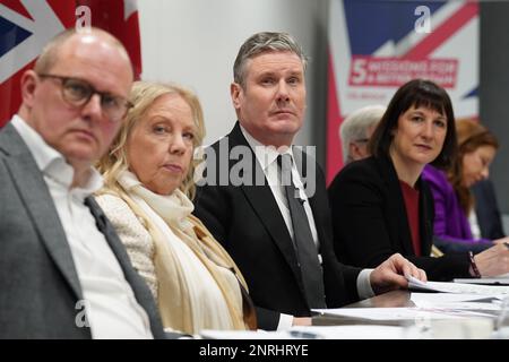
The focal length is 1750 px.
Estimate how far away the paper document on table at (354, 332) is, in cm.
396.6
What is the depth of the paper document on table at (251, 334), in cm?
358.1
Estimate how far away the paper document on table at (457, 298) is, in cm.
572.3
